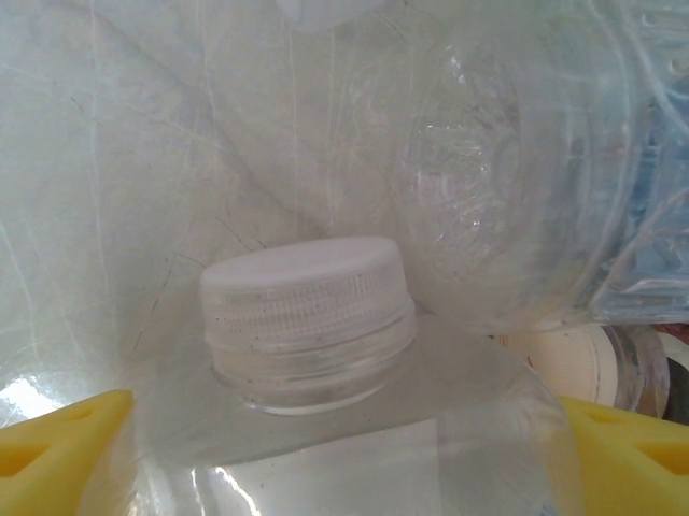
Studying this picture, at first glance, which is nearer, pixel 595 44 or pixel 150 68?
pixel 595 44

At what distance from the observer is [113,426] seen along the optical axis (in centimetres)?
7.7

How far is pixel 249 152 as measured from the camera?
4.19 inches

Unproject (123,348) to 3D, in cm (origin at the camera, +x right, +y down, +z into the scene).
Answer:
(-5.4, 2.3, 10.6)

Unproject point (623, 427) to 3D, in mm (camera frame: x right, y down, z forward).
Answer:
(50, 29, 73)

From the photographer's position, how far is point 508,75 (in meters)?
0.073

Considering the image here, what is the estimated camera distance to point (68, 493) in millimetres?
64

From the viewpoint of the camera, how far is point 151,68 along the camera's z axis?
100 mm

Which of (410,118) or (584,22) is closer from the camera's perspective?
(584,22)

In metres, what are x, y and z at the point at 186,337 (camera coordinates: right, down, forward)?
(-0.039, 0.020, 0.109)

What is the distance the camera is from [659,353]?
98 millimetres

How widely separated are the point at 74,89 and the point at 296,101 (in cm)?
5.2

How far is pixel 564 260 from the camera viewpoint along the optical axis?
0.234 feet

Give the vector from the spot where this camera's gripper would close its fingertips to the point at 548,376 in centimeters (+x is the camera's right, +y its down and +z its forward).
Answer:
(4.9, -0.8, 0.6)

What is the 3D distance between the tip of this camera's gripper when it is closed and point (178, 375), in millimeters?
46

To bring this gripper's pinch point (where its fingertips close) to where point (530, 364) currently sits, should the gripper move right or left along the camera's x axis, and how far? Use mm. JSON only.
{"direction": "right", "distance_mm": 46}

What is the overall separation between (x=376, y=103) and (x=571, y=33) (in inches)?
2.03

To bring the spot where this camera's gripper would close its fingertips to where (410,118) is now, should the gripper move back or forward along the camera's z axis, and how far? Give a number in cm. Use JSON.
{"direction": "forward", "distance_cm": 2.1}

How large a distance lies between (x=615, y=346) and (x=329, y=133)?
8.7 cm

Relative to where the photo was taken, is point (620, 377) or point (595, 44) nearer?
point (595, 44)

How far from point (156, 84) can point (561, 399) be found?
0.114 metres

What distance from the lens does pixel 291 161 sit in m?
0.109

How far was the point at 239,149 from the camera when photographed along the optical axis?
10.6 centimetres

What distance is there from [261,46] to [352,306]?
0.072 metres

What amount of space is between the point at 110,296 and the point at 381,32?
0.316ft
